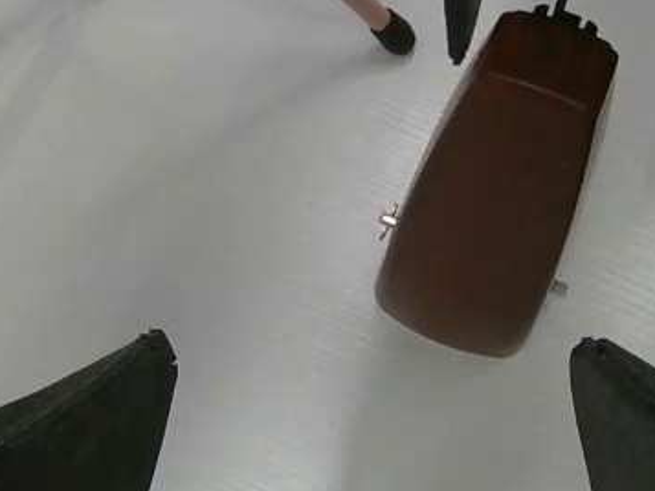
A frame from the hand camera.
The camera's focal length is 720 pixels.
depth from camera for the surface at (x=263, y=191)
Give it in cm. 41.7
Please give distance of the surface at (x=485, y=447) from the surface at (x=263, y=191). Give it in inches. 7.4
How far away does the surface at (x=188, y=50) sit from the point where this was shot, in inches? 17.7
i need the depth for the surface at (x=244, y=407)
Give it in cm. 38.0
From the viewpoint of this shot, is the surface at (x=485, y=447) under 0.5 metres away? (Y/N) Y
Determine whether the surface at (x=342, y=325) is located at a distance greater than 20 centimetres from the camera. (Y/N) Y
